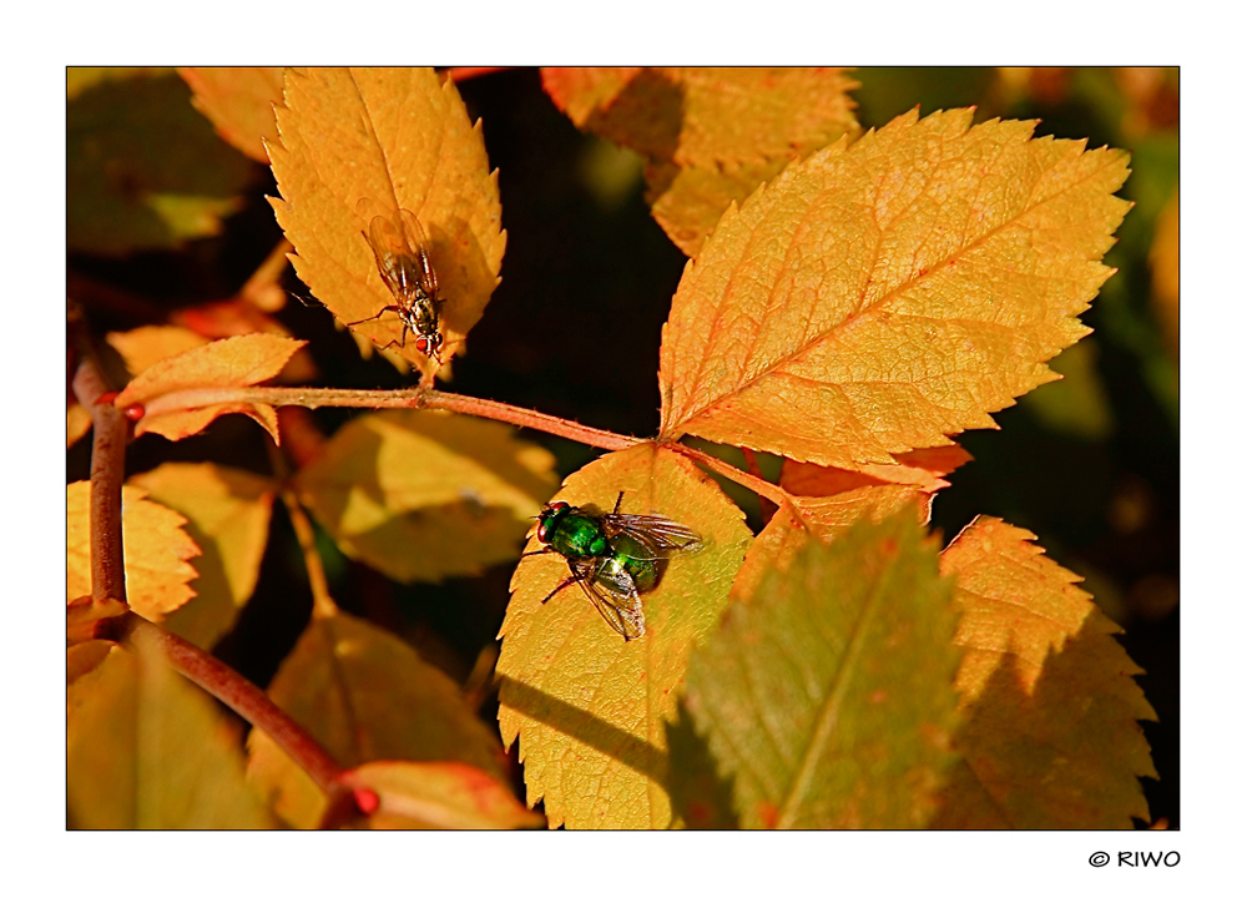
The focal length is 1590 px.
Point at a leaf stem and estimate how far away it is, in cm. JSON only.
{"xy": [389, 402], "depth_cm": 10.4}
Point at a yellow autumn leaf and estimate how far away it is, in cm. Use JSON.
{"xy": [888, 289], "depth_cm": 10.1}
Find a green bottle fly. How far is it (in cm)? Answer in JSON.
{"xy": [612, 556], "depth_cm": 10.4}
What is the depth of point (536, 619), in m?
0.101
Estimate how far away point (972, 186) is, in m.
0.100
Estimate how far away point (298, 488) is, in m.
0.133
